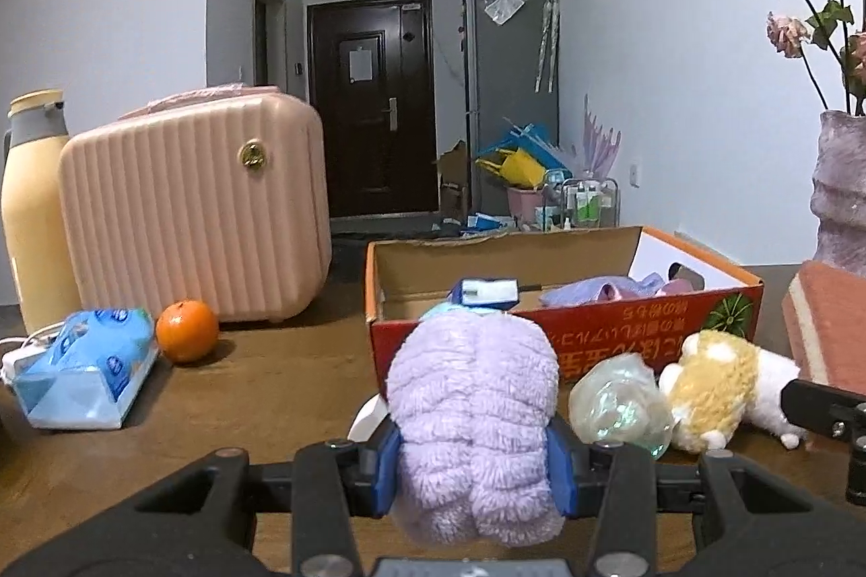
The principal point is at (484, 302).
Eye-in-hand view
Hey, could you tell me where the blue tissue pack sits relative to the gripper camera? Give me x, y, z in inches, with the axes defined as x right, y down, z forward. (-11.7, 2.1, 11.7)
Locate the fluffy lilac towel roll in 3D relative to the camera. Output x, y, z in inches, where the axes are x right, y down, z forward. (0.0, 1.3, 5.1)
I need the 3D location of the yellow-white plush toy in the camera's coordinate frame (x right, y down, z forward). What is it in inches? (5.9, 2.1, 10.9)
